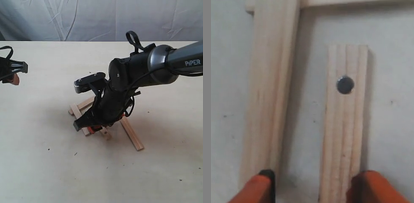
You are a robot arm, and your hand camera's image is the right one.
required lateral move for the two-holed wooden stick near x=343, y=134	Right.
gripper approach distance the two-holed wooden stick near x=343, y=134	0.8 centimeters.
